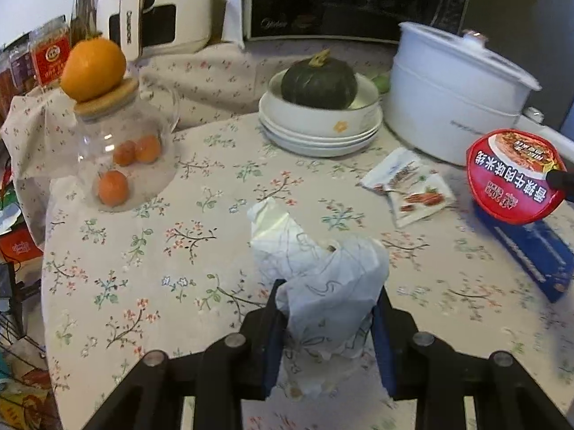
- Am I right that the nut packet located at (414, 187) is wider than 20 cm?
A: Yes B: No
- B
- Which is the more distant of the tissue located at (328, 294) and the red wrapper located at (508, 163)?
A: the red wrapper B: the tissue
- A
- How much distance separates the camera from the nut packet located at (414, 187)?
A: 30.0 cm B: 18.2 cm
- A
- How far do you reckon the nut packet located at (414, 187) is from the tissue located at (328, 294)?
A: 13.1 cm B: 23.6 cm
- B
